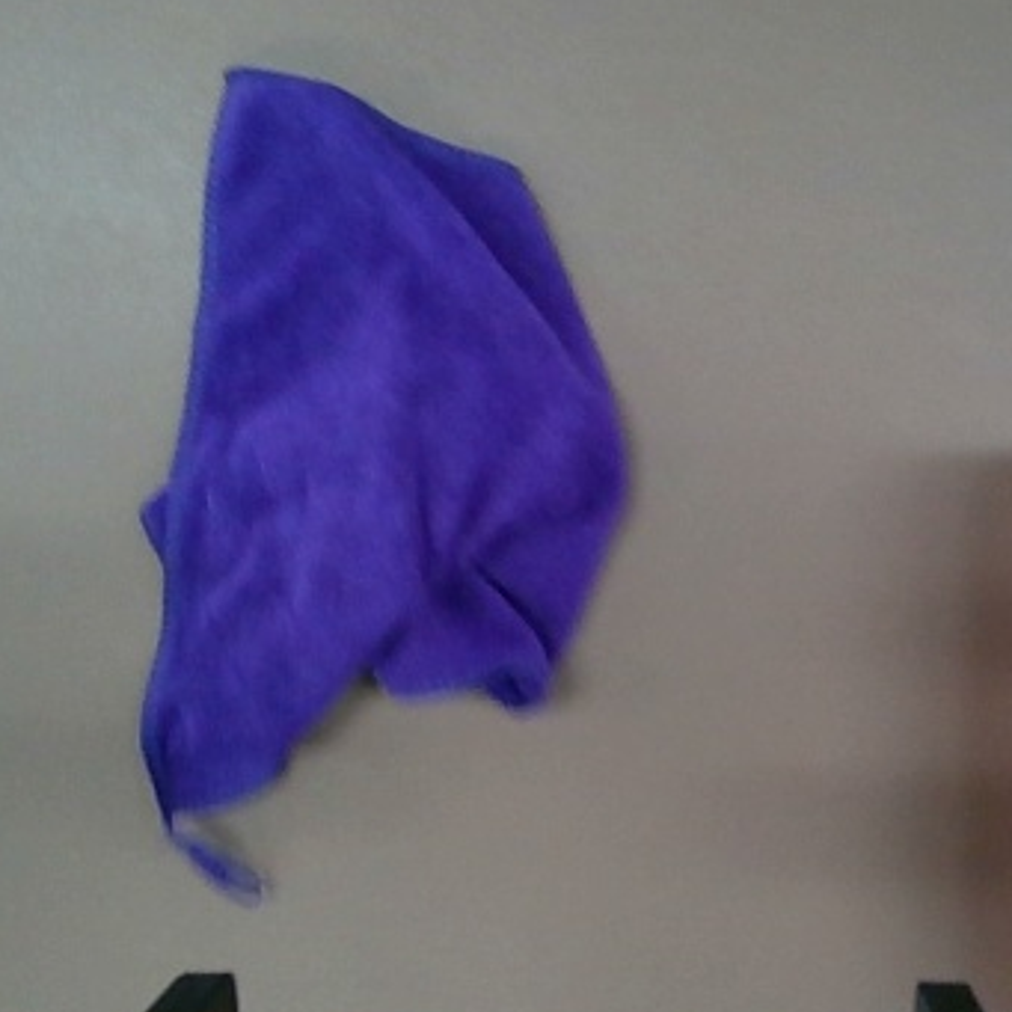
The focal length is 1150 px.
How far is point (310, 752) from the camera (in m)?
0.44
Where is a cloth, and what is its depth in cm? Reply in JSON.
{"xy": [390, 506], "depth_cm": 39.5}
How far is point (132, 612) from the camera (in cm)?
43.2
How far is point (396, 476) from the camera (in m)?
0.40
